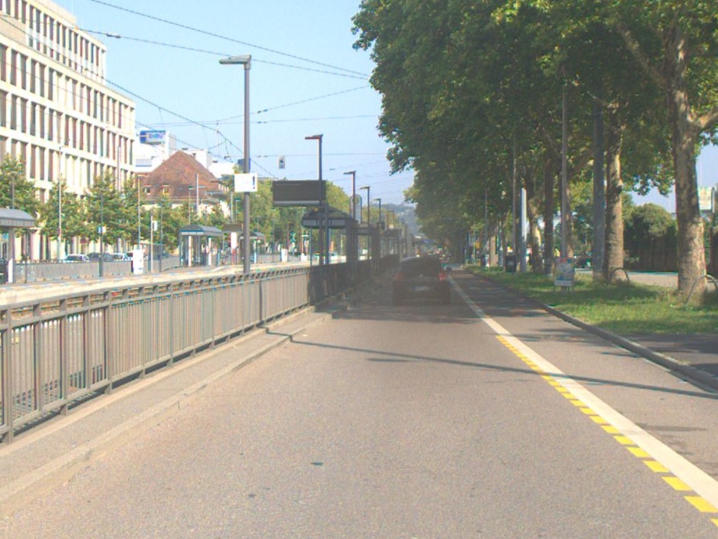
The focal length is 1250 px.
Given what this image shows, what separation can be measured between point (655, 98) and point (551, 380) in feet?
78.2

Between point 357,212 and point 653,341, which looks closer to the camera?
point 653,341

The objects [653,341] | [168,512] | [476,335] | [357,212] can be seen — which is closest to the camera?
[168,512]

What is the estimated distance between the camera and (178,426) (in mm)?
11046

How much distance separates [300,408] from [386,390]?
211 centimetres

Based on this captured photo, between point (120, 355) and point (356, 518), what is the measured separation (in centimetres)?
526

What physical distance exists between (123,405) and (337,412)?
2182mm

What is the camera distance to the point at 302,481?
340 inches

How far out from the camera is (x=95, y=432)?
977 cm

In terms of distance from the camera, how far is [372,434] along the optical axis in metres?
11.0

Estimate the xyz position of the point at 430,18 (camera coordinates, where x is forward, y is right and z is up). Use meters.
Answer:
(30.45, 1.73, 5.81)

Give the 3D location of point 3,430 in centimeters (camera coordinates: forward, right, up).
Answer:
(878, -252, -110)

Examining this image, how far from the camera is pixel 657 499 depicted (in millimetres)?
8312

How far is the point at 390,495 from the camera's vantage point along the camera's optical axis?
27.0ft

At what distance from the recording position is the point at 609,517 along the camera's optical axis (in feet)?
25.5

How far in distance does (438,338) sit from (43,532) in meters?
17.6

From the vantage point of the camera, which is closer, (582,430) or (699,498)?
(699,498)

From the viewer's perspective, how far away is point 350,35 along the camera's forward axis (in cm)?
3792

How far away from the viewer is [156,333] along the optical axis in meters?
13.7

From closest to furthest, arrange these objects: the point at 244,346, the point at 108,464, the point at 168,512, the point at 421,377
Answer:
the point at 168,512 → the point at 108,464 → the point at 421,377 → the point at 244,346

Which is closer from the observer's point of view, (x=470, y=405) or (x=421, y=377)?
(x=470, y=405)

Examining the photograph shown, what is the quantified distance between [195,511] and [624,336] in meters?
17.3

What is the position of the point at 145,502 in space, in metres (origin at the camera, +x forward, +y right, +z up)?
(7.69, -1.32, -1.37)
